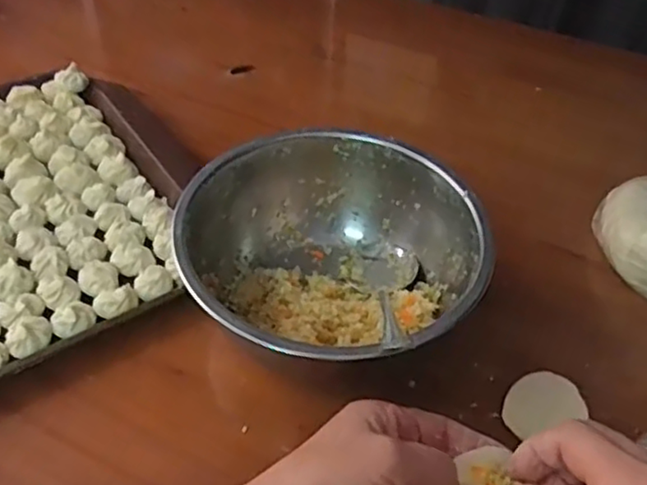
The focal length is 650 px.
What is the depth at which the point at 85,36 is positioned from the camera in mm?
1233

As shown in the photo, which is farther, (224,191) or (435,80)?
(435,80)

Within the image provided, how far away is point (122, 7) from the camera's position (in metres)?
0.97

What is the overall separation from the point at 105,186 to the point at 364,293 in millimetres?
217

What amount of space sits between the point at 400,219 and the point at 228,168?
0.13 m

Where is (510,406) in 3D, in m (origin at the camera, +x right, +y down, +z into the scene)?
(0.114, 0.100, 0.397)

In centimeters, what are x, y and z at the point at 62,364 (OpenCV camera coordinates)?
(-15.8, 7.4, 40.0)

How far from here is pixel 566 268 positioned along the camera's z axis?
528 millimetres

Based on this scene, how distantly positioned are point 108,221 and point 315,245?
0.15 m

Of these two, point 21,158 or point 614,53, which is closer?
point 21,158

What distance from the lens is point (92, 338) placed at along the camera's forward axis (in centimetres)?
41.1

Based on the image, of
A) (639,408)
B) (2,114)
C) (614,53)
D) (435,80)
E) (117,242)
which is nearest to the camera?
(639,408)

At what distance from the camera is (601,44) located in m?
0.86

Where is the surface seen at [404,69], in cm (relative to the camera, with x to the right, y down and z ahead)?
(12.5, -26.8, 101.0)

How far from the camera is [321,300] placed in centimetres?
42.2

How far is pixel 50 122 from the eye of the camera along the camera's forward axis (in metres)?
0.55

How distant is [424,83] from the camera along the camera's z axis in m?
1.02

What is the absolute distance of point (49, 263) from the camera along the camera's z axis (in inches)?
17.36

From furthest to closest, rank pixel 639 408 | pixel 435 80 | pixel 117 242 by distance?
pixel 435 80 > pixel 117 242 > pixel 639 408

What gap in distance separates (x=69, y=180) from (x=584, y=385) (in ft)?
1.30

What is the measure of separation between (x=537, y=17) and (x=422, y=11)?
6.35 inches

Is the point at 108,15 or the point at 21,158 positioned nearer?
the point at 21,158

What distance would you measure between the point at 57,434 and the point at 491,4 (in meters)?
0.77
